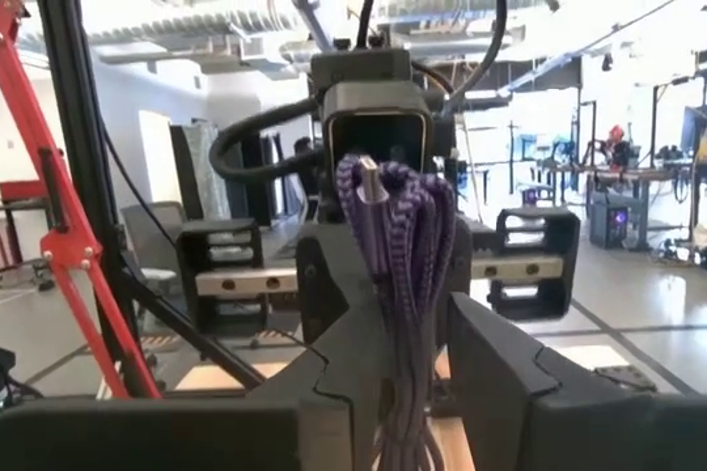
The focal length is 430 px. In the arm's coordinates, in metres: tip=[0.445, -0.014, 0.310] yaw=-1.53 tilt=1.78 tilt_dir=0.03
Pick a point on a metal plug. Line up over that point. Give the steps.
Metal plug: at (369, 177)
Going straight down, the gripper lands at: (418, 311)
Error right in the picture ≈ -0.010 m
Error up in the picture ≈ -0.003 m
Picture right, in the arm's axes = (cos(yaw), sin(yaw)) = (cos(-1.53), sin(-1.53)) = (0.041, -0.999)
Picture up, in the arm's axes = (-sin(yaw), cos(yaw)) = (0.999, 0.041)
Move = error right · picture right + error up · picture up = -0.010 · (0.041, -0.999) + (-0.003) · (0.999, 0.041) = (-0.003, 0.010) m
Goal = tip + move = (0.445, -0.014) + (-0.003, 0.010) = (0.442, -0.004) m
Length of the move = √((-0.003)² + 0.010²) = 0.010 m
Already lined up (within 0.02 m)? 0.010 < 0.02, so yes
